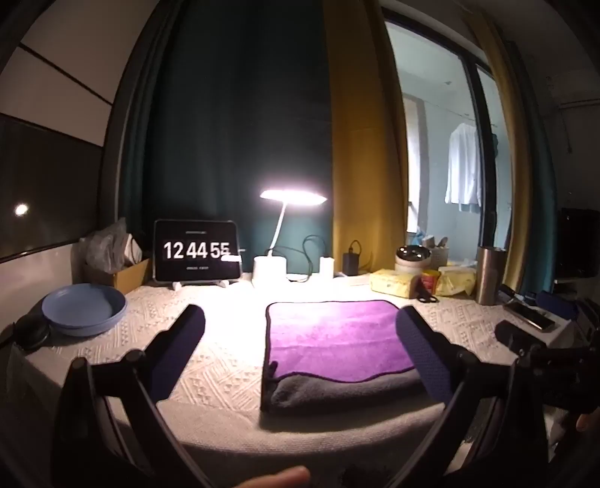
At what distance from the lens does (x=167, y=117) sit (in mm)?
566

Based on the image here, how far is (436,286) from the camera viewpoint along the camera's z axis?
555 mm

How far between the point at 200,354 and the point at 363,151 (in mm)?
698

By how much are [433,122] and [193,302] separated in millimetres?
2856

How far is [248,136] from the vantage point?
637mm

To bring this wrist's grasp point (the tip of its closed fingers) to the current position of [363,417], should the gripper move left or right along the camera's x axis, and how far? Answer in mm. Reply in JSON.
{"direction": "right", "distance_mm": 71}

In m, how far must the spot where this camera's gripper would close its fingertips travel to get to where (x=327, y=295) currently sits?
0.47

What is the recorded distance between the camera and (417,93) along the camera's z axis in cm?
205.4

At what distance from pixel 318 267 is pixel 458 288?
43.8 cm

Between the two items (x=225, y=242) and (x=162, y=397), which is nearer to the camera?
(x=162, y=397)

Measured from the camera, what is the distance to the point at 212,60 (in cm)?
54.7

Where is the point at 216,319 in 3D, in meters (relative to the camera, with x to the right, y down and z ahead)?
(-0.158, 0.149, 0.409)

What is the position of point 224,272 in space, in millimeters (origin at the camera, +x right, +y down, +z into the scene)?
(-205, 84, 615)

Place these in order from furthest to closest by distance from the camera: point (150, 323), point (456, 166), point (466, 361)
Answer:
point (456, 166)
point (150, 323)
point (466, 361)

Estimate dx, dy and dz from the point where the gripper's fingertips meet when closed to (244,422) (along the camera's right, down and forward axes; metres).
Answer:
(-0.055, 0.152, 0.049)

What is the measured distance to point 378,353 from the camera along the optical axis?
1.039 ft

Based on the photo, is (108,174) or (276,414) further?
(108,174)

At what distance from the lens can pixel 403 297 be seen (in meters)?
0.56

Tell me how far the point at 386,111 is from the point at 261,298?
692 millimetres

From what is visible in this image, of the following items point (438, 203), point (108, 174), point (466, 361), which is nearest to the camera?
point (466, 361)

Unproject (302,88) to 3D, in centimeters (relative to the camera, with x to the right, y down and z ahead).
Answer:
(1.6, -49.1, 61.6)

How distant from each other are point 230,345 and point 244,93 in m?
0.70

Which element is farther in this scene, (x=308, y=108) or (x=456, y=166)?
(x=456, y=166)

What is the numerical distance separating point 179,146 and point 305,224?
47.2 cm

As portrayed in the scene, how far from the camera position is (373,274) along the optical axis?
620 mm

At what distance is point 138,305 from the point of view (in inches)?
15.74

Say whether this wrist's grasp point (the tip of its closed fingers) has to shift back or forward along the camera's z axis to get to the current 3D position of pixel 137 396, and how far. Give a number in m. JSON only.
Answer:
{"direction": "back", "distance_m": 0.084}
